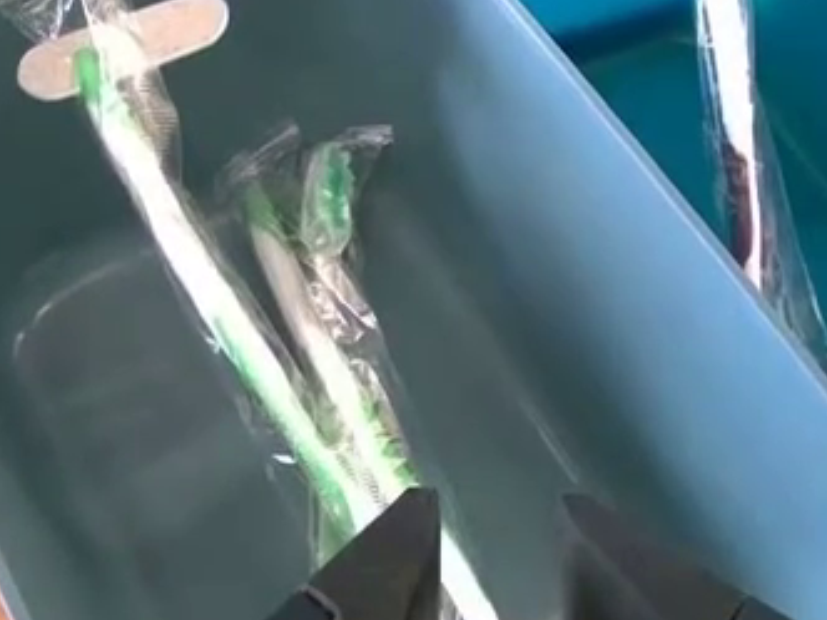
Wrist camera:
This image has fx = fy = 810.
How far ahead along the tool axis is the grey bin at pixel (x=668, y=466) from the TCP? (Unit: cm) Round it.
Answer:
7cm
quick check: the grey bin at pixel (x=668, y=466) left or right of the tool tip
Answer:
Right
